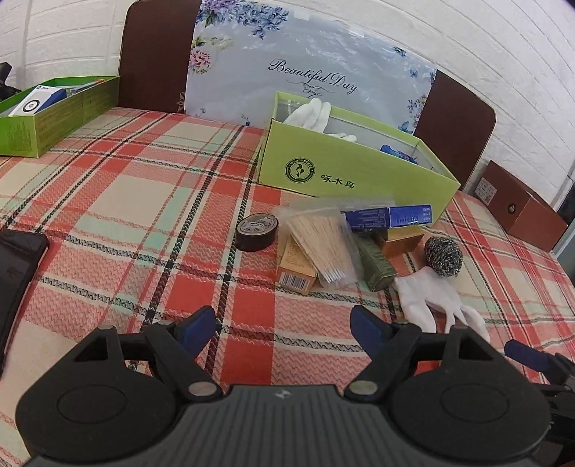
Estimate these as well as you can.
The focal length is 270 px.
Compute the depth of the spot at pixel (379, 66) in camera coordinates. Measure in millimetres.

~435 millimetres.

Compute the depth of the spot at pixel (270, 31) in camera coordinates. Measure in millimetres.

~398 millimetres.

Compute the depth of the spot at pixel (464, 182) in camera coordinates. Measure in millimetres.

~583 millimetres.

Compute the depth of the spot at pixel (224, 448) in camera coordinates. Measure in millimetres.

~39 millimetres.

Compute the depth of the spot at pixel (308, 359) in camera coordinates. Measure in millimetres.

~178 millimetres.

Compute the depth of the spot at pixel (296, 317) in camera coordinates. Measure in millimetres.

~205 millimetres.

